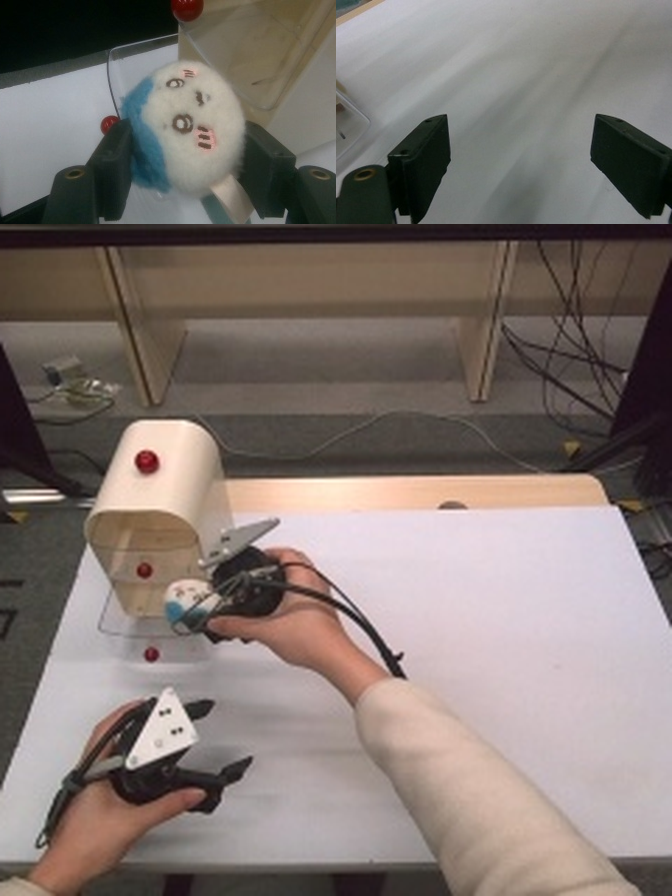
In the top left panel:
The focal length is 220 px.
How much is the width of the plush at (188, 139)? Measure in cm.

4.2 cm

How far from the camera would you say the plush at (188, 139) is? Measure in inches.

2.8 in

